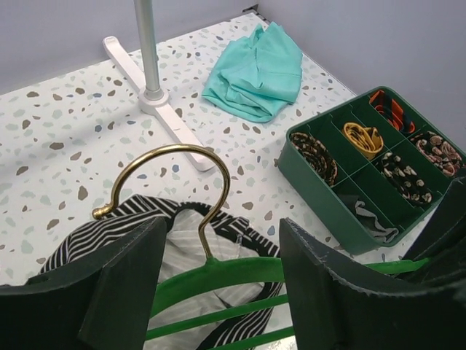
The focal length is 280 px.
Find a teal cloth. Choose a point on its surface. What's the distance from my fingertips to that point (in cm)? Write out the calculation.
Where the fingertips would meet: at (221, 224), depth: about 14.8 cm
Teal cloth: at (256, 96), depth: about 57.1 cm
Ahead = object depth - fingertip depth = 57.1 - 14.8 = 42.3 cm
Right of the fingertips: about 4.6 cm
Down from the fingertips: about -18.6 cm
Distance = sqrt(ahead^2 + right^2 + down^2) = sqrt(42.3^2 + 4.6^2 + (-18.6)^2) = 46.4 cm
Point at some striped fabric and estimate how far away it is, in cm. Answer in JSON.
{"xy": [231, 240], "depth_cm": 34.6}
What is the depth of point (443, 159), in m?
0.540
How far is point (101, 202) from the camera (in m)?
0.434
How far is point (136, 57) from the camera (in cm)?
61.1
